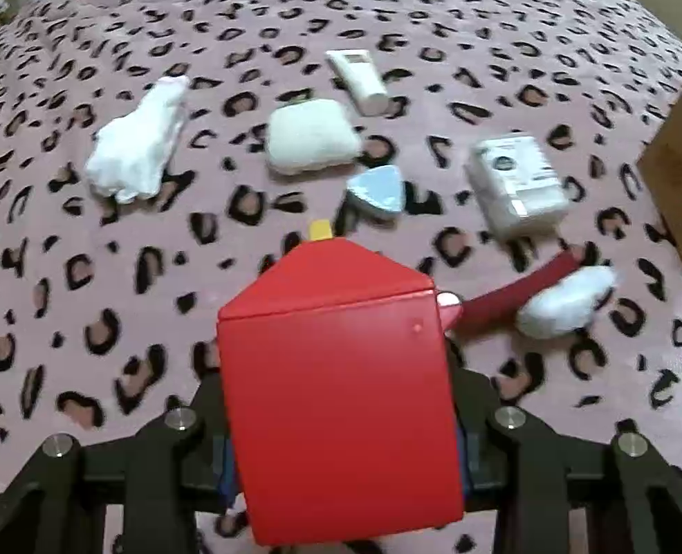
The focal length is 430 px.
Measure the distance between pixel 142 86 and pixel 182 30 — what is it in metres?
0.132

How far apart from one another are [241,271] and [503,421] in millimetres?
249

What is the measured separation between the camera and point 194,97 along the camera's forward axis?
0.387 meters

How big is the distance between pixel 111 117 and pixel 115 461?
1.334 ft

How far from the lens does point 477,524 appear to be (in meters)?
0.222

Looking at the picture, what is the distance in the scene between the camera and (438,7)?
0.484m

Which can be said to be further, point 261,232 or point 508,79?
point 508,79

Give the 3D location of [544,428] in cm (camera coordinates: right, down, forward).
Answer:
(4.0, 3.1, 7.4)

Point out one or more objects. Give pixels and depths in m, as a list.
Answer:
- leopard-print bed (12,194): 0.327 m
- red box (340,387): 0.069 m

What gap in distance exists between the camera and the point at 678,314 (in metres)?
0.279

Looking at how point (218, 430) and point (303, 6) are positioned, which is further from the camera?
point (303, 6)

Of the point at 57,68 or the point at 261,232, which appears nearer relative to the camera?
the point at 261,232

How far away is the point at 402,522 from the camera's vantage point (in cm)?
6.3

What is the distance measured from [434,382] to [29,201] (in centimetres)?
41.3

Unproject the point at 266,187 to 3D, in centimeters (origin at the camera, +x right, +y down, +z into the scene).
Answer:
(-6.0, -7.1, 33.0)

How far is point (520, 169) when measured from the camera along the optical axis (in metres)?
0.297

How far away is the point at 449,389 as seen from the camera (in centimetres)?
6.9

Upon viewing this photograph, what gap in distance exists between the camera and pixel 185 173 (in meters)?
0.337
